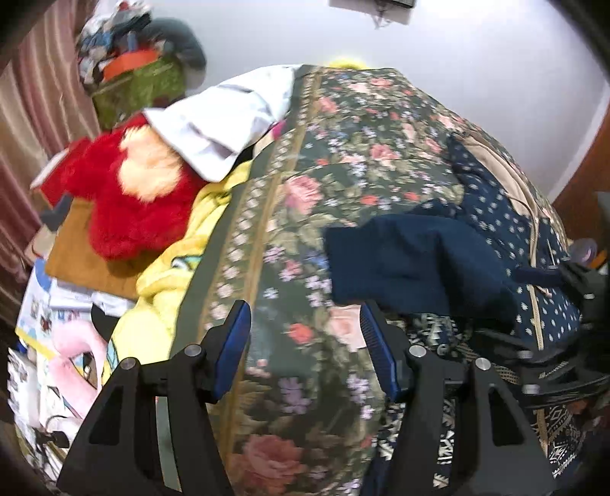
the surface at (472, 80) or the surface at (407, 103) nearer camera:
surface at (407, 103)
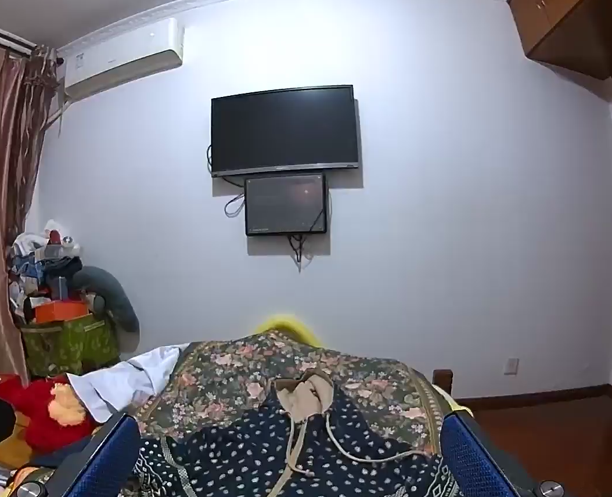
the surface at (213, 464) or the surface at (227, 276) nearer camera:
surface at (213, 464)
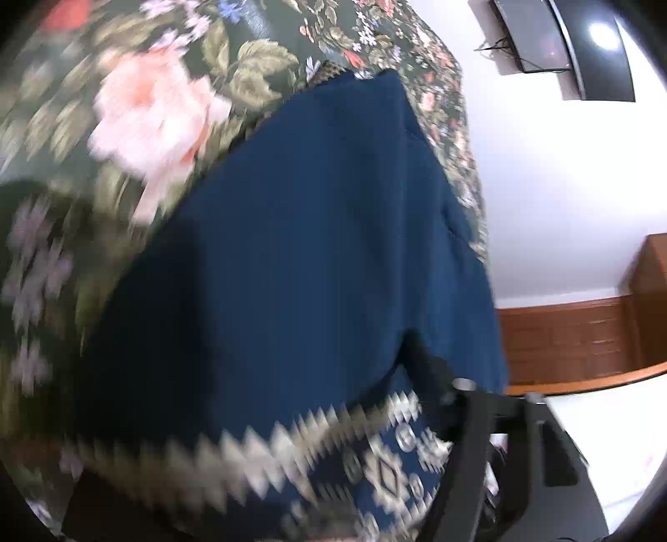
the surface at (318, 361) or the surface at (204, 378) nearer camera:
surface at (204, 378)
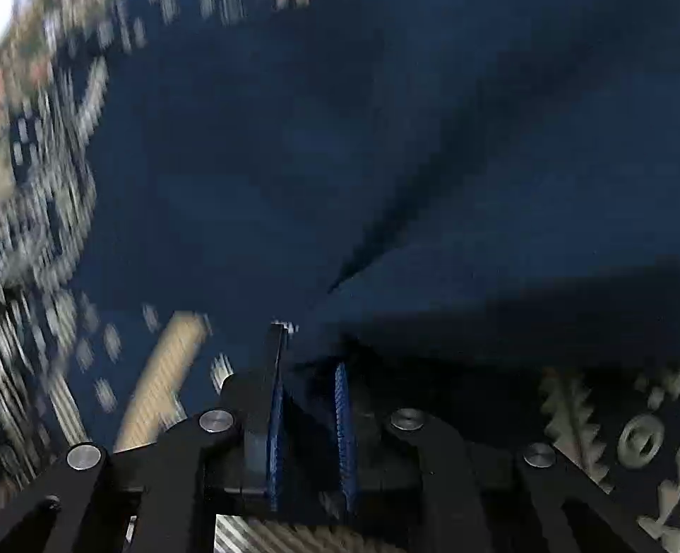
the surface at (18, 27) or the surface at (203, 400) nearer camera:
surface at (203, 400)
